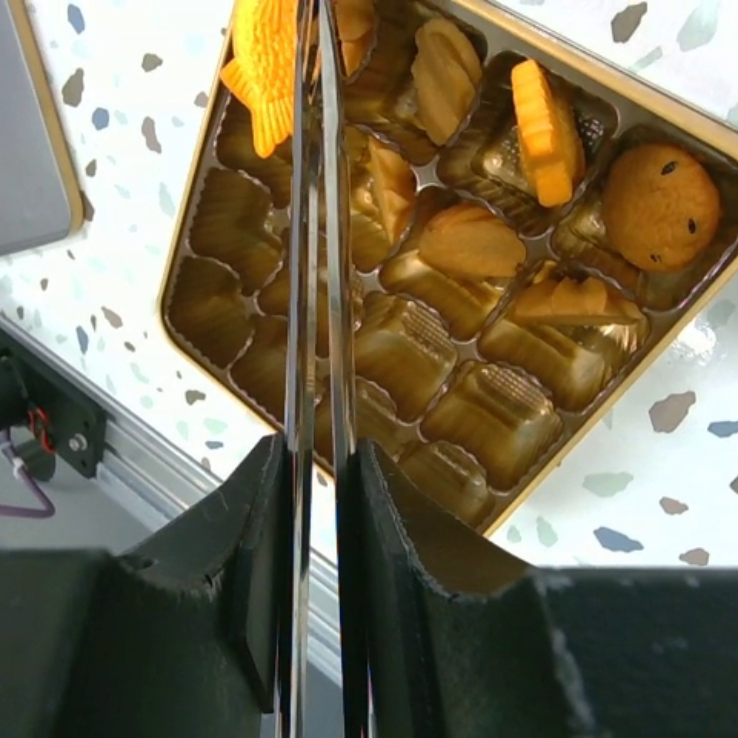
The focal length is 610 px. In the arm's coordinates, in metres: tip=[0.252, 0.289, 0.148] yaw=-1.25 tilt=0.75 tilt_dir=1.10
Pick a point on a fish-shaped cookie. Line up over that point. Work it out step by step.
Fish-shaped cookie: at (266, 62)
Where the gripper would land: (450, 358)
Gap right in the picture ≈ -0.066 m
Gap up in the picture ≈ 0.097 m
Picture right, in the arm's axes = (cos(yaw), sin(yaw)) = (cos(-1.25), sin(-1.25)) = (0.315, -0.949)
Picture up, in the arm's axes = (-sin(yaw), cos(yaw)) = (0.949, 0.315)
Move = gap right · picture right + gap up · picture up = -0.066 · (0.315, -0.949) + 0.097 · (0.949, 0.315) = (0.071, 0.093) m
New position = tip + move = (0.252, 0.289) + (0.071, 0.093) = (0.323, 0.382) m
Length of the move = √(0.071² + 0.093²) = 0.117 m
Lined up to begin with (within 0.02 m)? 0.117 ≥ 0.02, so no
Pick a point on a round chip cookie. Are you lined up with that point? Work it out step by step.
Round chip cookie: at (658, 205)
Where the gripper would land: (450, 358)
Gap right in the picture ≈ 0.056 m
Gap up in the picture ≈ 0.053 m
Picture right, in the arm's axes = (cos(yaw), sin(yaw)) = (cos(-1.25), sin(-1.25)) = (0.315, -0.949)
Picture up, in the arm's axes = (-sin(yaw), cos(yaw)) = (0.949, 0.315)
Move = gap right · picture right + gap up · picture up = 0.056 · (0.315, -0.949) + 0.053 · (0.949, 0.315) = (0.068, -0.036) m
New position = tip + move = (0.252, 0.289) + (0.068, -0.036) = (0.320, 0.253) m
Length of the move = √(0.068² + (-0.036)²) = 0.077 m
Lined up (within 0.02 m)? 0.077 ≥ 0.02, so no
